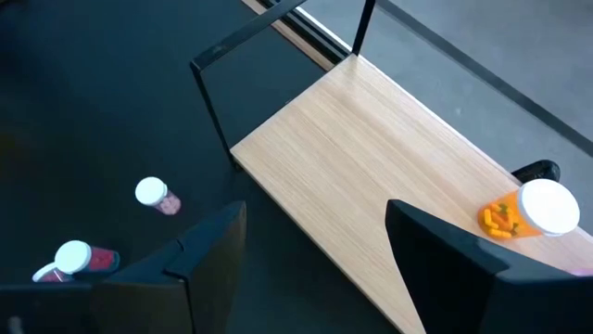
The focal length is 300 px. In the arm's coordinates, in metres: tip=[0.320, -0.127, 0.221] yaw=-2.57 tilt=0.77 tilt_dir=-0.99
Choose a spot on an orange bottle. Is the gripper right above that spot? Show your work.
Orange bottle: at (523, 212)
Going straight down, the gripper lands at: (306, 271)
Offset right in the picture ≈ 0.174 m
Offset up in the picture ≈ 0.037 m
Picture right, in the arm's axes = (cos(yaw), sin(yaw)) = (cos(-2.57), sin(-2.57)) = (-0.841, -0.541)
Picture up, in the arm's axes = (-sin(yaw), cos(yaw)) = (0.541, -0.841)
Move = offset right × picture right + offset up × picture up = 0.174 × (-0.841, -0.541) + 0.037 × (0.541, -0.841) = (-0.126, -0.125) m
New position = tip + move = (0.320, -0.127) + (-0.126, -0.125) = (0.194, -0.252) m
Distance to move = √((-0.126)² + (-0.125)²) = 0.177 m
Lined up (within 0.02 m)? 0.177 ≥ 0.02, so no
